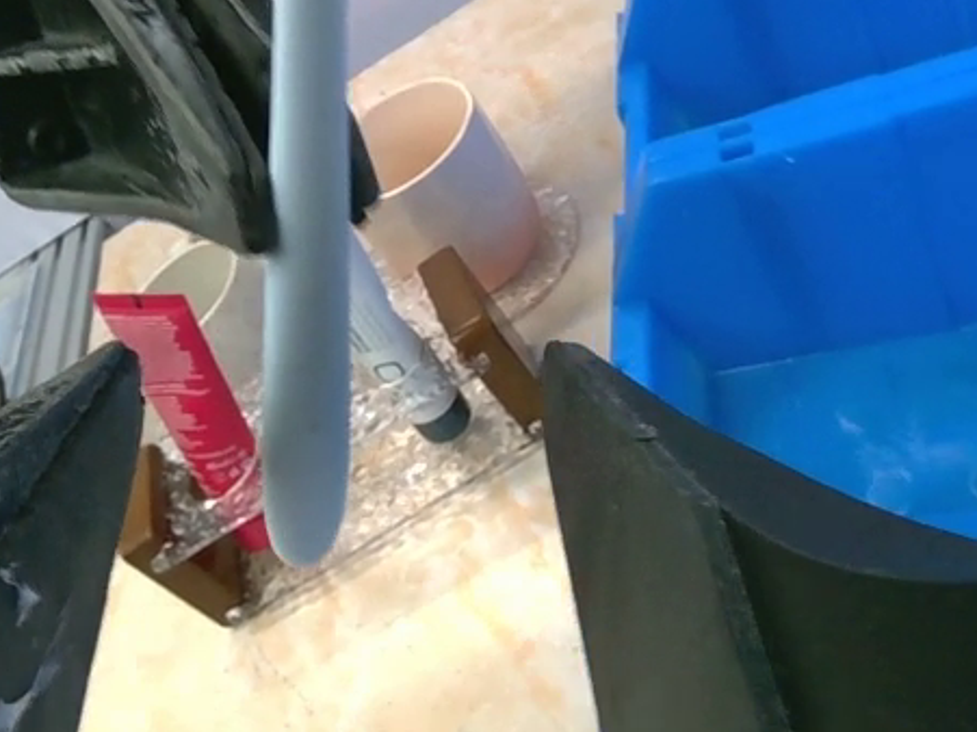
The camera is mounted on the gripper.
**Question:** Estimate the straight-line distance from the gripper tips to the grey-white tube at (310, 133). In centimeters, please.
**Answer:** 5.6 centimetres

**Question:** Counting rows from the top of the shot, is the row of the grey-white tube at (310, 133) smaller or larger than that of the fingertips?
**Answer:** smaller

